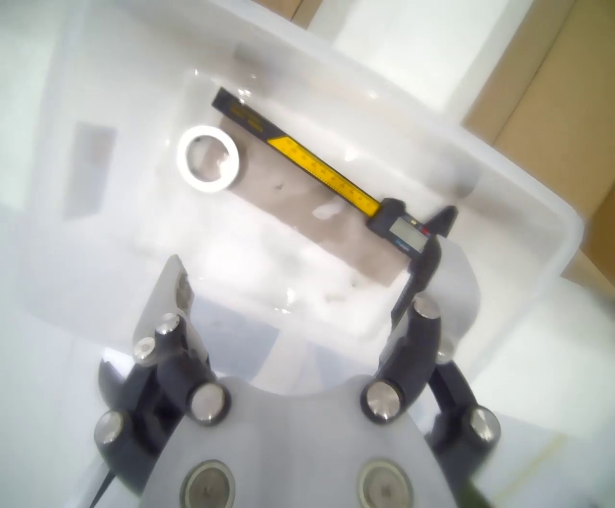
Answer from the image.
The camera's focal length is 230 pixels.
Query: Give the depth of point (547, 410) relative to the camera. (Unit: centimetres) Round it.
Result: 32 cm.
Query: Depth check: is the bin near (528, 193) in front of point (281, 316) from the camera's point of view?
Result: Yes.
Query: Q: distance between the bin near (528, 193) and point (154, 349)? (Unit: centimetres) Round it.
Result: Somewhere around 19 cm.
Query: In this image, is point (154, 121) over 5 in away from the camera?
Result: Yes.
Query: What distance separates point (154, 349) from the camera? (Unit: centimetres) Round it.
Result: It's about 8 cm away.
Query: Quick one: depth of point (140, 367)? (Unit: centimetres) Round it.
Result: I'd estimate 8 cm.
